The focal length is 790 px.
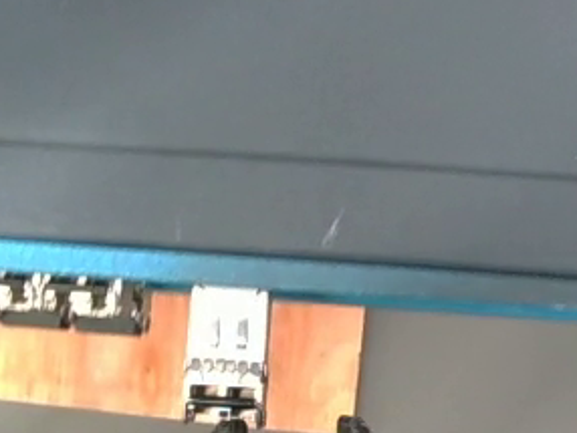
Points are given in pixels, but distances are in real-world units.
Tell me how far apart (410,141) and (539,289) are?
31 millimetres

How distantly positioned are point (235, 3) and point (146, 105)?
0.022 m

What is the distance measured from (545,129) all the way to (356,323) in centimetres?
29.8

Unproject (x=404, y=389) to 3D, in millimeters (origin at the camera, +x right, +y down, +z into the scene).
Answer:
(63, 94, 417)

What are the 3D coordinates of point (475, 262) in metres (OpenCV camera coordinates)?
(0.030, 0.008, 0.125)

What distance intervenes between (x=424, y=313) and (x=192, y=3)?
0.318 metres

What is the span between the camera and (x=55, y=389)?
16.18 inches

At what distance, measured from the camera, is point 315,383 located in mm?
410

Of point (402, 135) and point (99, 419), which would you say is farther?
point (99, 419)

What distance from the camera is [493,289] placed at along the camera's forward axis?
124mm

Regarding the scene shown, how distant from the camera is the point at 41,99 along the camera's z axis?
0.439ft

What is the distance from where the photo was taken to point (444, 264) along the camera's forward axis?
125 mm

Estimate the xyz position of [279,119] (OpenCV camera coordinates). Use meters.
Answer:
(-0.001, -0.015, 0.131)

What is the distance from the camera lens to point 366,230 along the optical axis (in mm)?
126

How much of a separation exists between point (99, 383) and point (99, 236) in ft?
0.996

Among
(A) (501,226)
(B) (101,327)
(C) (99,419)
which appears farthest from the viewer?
(C) (99,419)

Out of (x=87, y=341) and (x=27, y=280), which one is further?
(x=87, y=341)

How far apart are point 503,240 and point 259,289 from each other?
0.040m

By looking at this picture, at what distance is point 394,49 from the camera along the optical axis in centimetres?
13.3

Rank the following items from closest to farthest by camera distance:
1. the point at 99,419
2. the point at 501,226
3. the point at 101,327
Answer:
the point at 501,226 → the point at 101,327 → the point at 99,419

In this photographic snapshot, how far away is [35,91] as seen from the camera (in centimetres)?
13.4

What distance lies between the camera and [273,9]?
0.444 ft

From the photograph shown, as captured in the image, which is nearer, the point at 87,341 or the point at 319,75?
the point at 319,75
